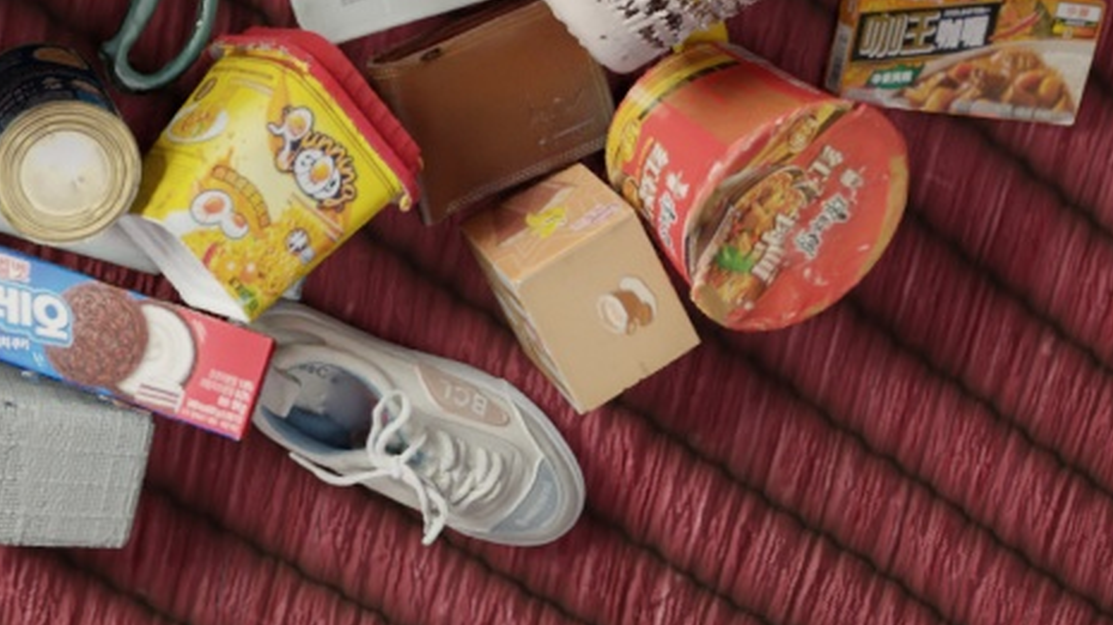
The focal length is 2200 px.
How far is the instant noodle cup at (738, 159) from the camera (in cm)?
117.9
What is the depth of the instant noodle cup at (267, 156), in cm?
111.5
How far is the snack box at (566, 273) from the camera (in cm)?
119.8
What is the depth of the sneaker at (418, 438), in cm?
121.1
